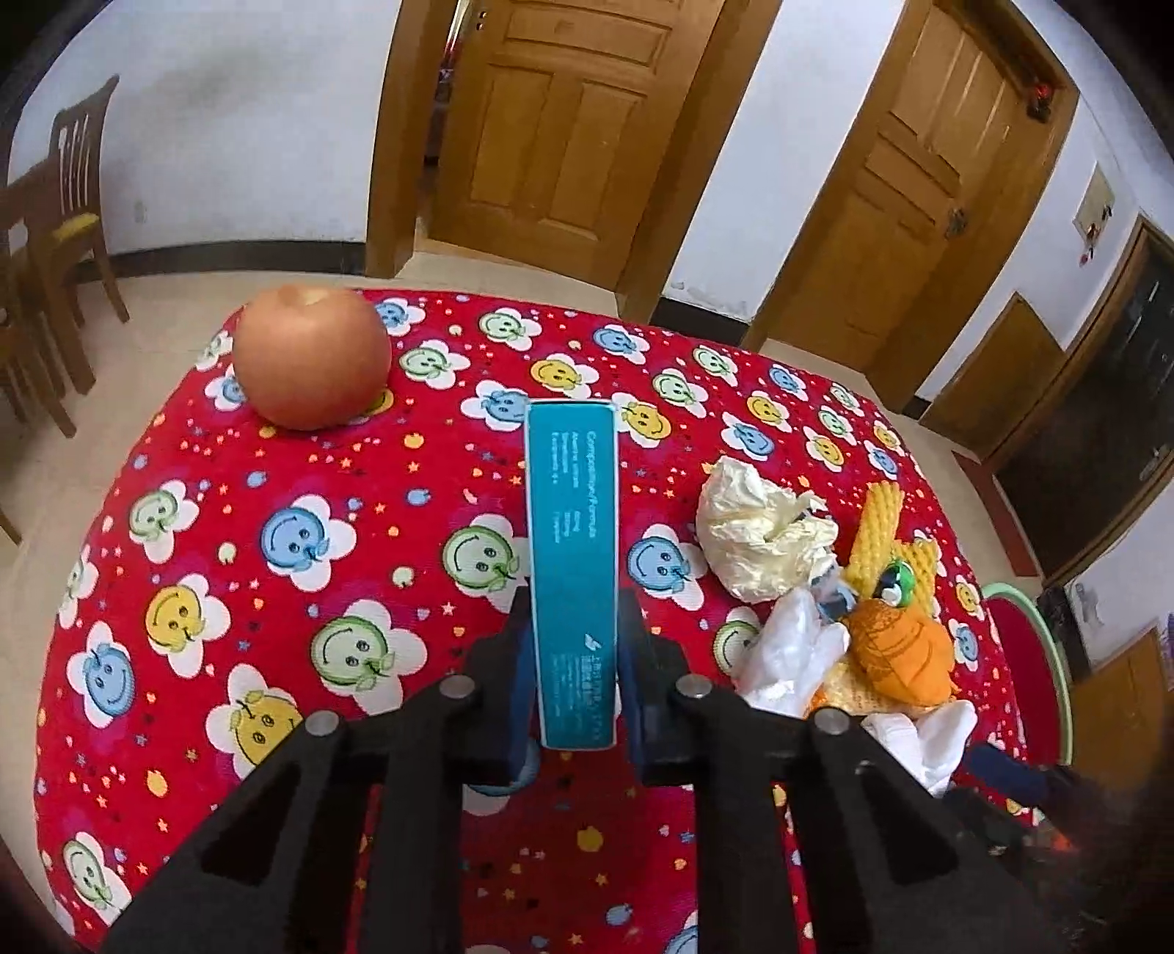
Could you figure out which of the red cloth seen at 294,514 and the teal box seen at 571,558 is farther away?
The red cloth.

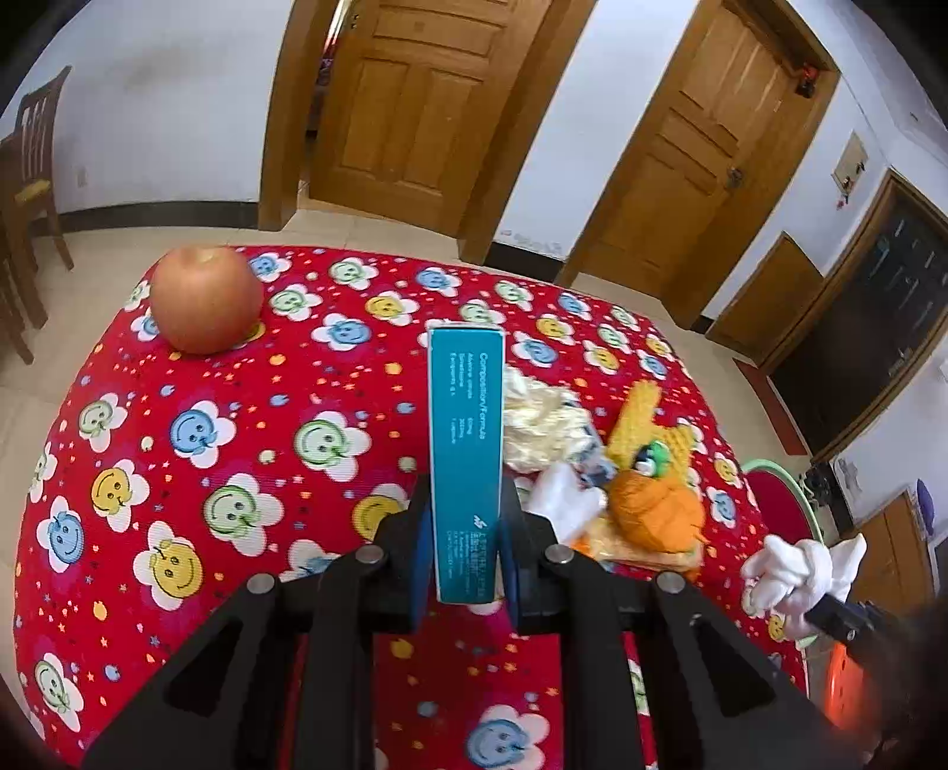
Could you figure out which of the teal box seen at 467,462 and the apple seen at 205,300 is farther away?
The apple.

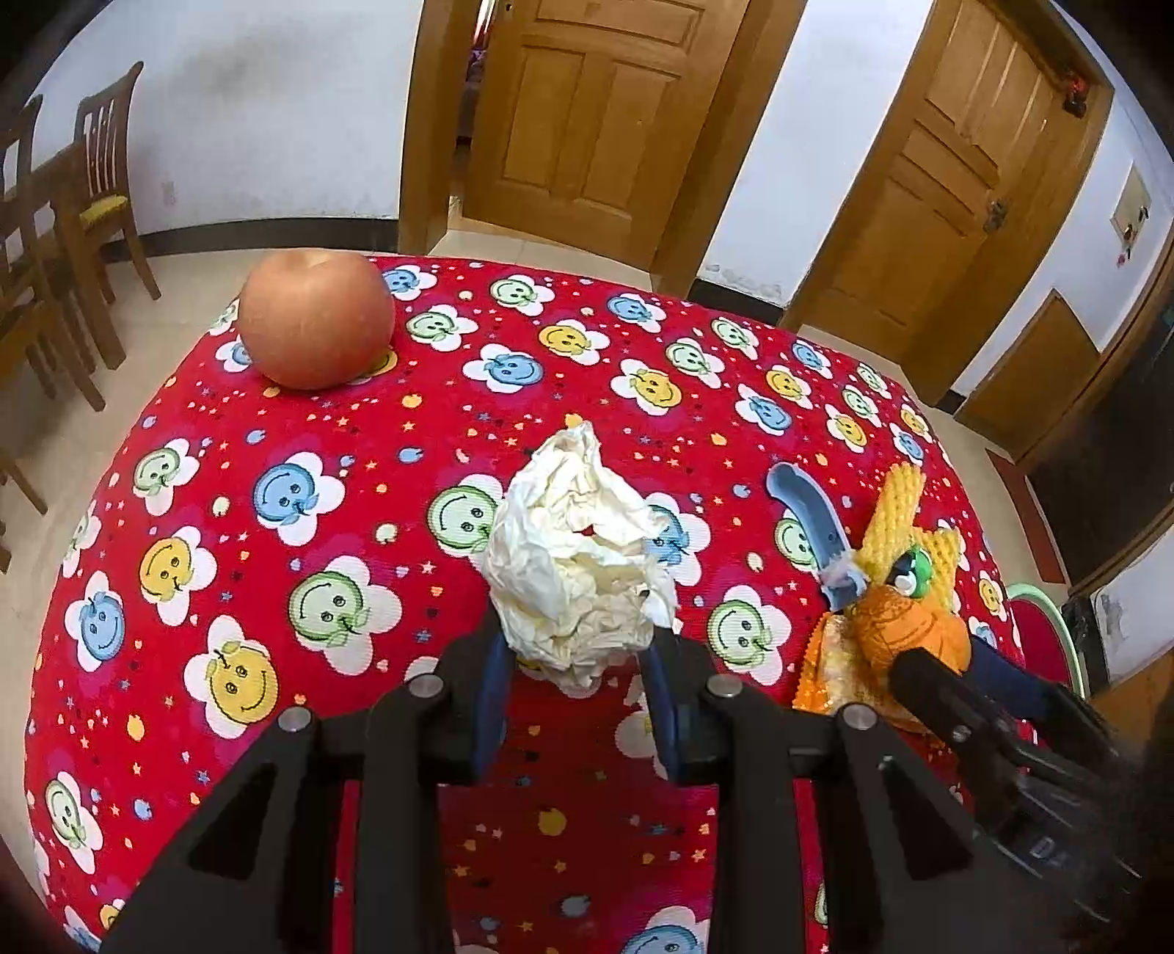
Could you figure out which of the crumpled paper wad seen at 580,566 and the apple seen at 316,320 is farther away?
The apple.

